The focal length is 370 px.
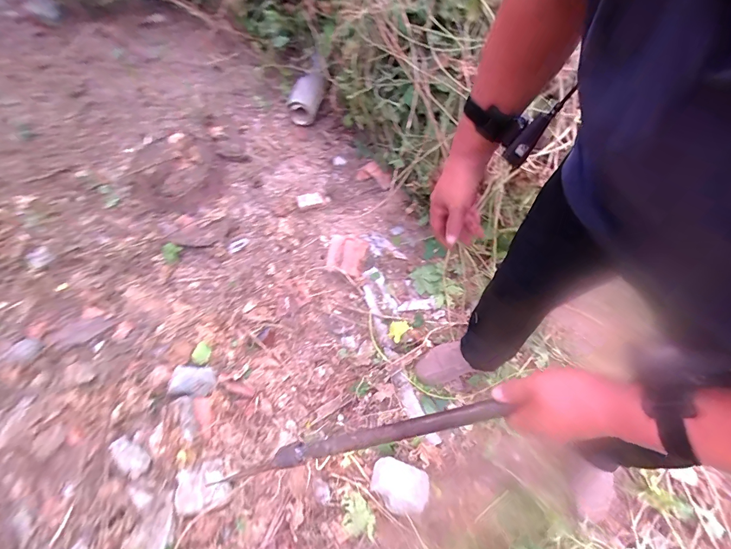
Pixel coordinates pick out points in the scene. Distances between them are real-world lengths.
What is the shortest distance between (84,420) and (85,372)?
0.12 metres

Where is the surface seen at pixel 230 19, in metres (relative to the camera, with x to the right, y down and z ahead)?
(-0.507, -0.955, 1.383)

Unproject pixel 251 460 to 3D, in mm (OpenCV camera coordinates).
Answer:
(-275, 449, 890)

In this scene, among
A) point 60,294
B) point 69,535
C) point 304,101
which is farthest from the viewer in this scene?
point 304,101

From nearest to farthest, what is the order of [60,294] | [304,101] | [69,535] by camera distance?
[69,535] < [60,294] < [304,101]

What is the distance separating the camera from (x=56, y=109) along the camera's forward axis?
1.35 m

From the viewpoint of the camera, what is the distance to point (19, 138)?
1.28 meters

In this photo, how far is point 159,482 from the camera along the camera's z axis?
2.786 ft

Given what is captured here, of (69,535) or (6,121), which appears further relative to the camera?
(6,121)

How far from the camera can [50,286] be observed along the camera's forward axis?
3.481 feet

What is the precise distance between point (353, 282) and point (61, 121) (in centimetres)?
122.2

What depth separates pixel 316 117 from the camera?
4.440 ft

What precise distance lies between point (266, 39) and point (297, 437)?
123.4cm

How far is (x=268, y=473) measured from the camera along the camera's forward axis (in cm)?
88.6

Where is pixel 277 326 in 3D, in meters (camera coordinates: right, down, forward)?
(-0.250, 0.149, 1.052)

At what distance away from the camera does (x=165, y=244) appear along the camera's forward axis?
110.2cm

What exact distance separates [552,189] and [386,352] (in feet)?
2.04

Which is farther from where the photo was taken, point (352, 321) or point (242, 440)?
point (352, 321)

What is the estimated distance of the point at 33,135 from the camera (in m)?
1.30

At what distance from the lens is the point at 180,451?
870mm

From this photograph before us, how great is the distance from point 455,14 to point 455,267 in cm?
68.1

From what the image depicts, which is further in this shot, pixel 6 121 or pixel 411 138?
pixel 6 121

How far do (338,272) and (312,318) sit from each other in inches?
6.28
